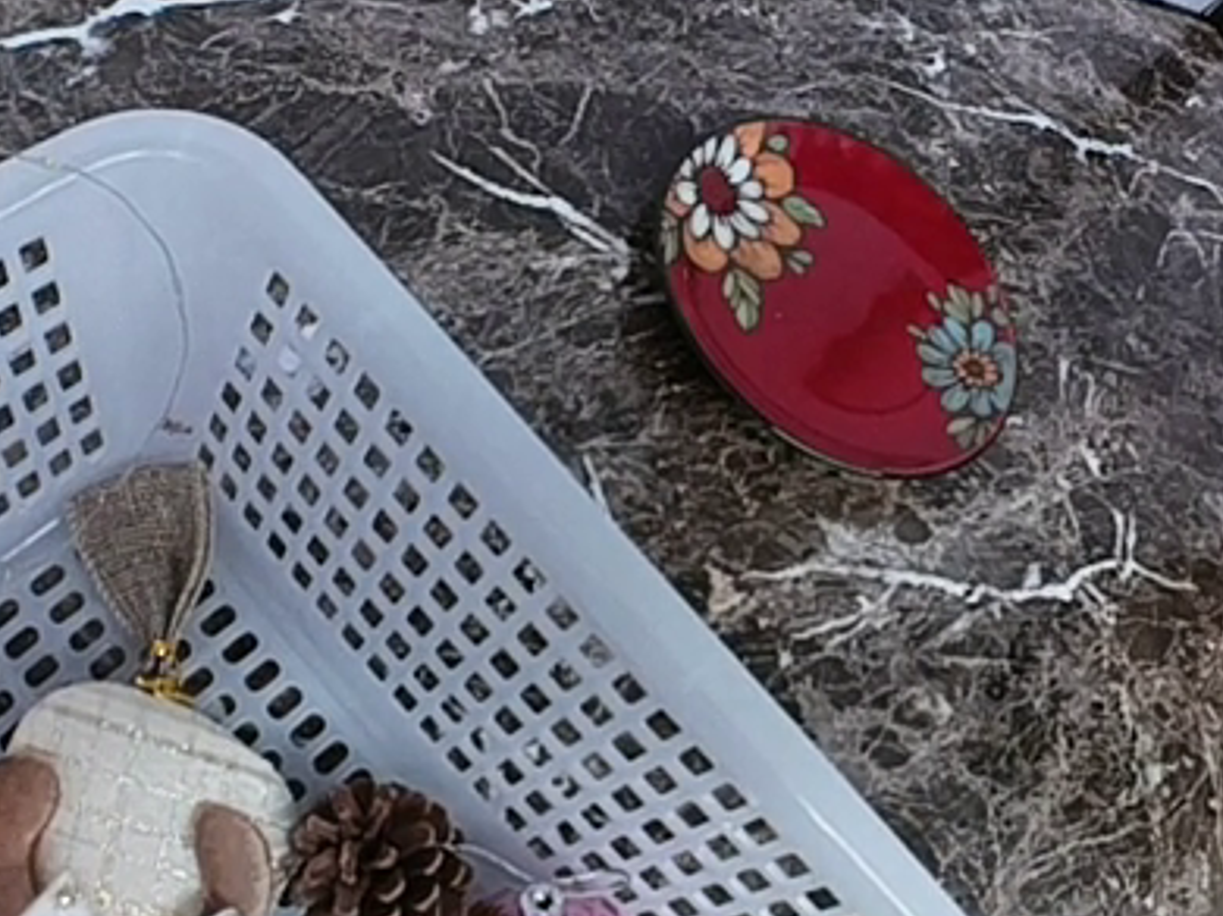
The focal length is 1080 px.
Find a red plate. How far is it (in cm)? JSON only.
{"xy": [835, 290], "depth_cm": 40.7}
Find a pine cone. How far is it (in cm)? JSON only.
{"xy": [384, 876], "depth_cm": 22.7}
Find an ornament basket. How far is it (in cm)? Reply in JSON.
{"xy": [424, 616], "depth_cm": 25.0}
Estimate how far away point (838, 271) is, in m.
0.412
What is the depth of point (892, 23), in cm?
51.5
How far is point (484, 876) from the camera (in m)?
0.268
